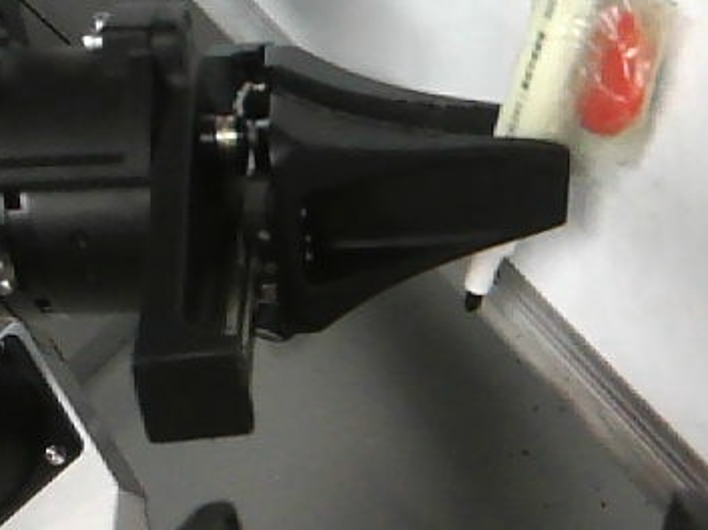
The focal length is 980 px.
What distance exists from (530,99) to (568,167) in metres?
0.019

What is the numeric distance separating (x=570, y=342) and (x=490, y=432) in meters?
0.816

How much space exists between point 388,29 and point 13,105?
0.443 ft

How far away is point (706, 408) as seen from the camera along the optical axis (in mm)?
235

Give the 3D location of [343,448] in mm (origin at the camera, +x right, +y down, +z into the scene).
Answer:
(-12, 225, 1202)

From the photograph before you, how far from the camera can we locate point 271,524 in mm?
1250

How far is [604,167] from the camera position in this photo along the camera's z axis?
0.815 ft

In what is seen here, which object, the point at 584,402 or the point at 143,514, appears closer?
the point at 584,402

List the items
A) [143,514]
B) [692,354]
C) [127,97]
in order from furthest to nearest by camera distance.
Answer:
[143,514]
[692,354]
[127,97]

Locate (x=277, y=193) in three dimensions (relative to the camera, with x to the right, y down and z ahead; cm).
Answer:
(-1.6, -1.5, 21.3)

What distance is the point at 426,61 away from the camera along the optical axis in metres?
0.300

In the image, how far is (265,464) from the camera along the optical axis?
1.272m

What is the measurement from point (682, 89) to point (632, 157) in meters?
0.023

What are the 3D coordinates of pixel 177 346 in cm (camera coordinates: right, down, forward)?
(-3.2, 1.5, 18.1)

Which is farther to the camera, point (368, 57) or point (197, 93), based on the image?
point (368, 57)

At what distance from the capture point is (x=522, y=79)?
235 mm

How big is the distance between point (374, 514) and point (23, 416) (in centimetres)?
75.8

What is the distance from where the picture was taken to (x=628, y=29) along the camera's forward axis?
0.732 ft

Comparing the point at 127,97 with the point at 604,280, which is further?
the point at 604,280

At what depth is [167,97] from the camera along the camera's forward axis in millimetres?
214

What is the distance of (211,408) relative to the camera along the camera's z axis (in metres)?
0.188

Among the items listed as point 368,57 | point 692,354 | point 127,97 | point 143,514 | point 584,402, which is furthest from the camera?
point 143,514

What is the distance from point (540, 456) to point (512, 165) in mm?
849
